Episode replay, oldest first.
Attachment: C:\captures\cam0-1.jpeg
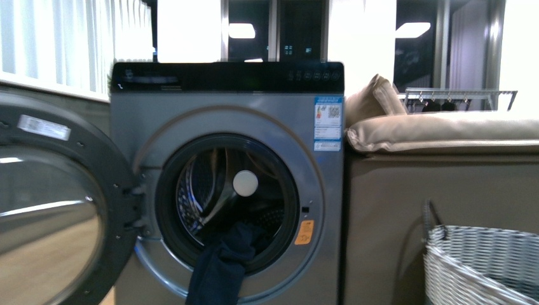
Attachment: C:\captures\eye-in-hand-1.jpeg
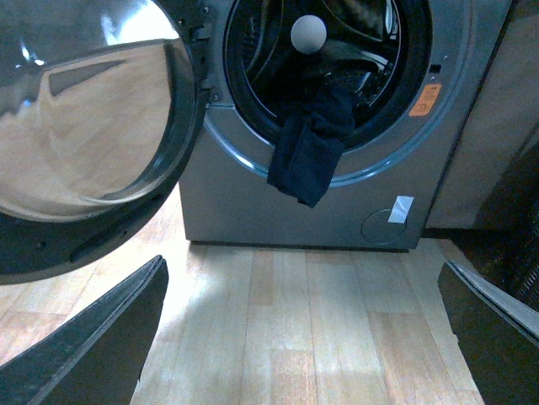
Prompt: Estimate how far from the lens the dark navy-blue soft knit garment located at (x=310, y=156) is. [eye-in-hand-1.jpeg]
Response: 0.73 m.

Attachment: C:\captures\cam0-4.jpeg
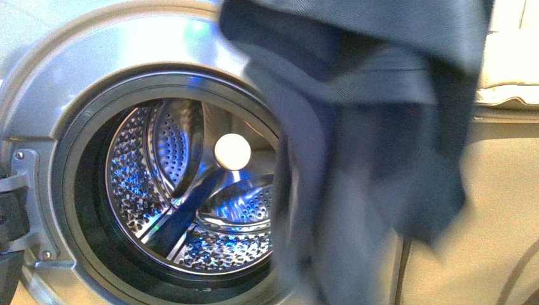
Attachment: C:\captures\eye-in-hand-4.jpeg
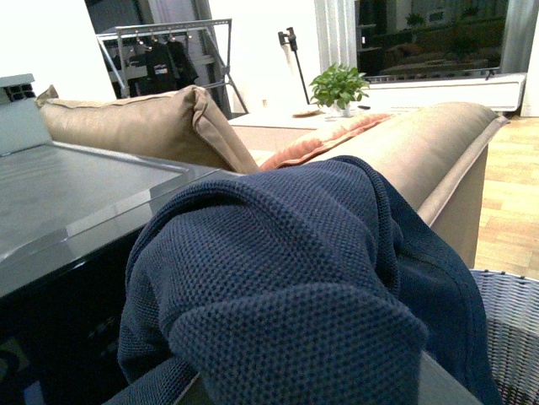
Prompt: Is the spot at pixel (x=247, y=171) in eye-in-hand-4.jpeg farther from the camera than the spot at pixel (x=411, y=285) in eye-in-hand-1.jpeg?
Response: Nope.

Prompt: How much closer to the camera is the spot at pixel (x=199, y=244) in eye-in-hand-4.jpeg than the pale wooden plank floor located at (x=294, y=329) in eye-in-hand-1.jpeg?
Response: 0.67 m.

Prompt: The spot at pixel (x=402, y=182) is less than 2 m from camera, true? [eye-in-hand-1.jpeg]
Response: Yep.

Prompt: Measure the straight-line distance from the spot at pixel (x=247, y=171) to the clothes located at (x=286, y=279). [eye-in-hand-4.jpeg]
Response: 0.68 m.

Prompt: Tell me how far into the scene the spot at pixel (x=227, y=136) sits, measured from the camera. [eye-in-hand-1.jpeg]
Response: 0.74 m.

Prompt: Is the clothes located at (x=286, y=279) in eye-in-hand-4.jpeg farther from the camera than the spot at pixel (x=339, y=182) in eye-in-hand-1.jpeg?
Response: Nope.

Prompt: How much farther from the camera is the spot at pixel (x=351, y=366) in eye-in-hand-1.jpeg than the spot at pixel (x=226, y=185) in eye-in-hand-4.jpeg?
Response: 0.59 m.

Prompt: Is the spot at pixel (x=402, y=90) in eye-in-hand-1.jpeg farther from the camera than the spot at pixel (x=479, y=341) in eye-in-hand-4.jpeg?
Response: Yep.

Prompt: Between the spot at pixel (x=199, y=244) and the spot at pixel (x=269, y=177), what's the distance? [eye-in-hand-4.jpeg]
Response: 0.02 m.

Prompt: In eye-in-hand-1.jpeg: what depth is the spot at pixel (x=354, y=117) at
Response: 0.76 m.

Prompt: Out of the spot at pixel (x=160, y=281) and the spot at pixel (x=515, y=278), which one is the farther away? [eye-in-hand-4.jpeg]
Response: The spot at pixel (x=515, y=278).

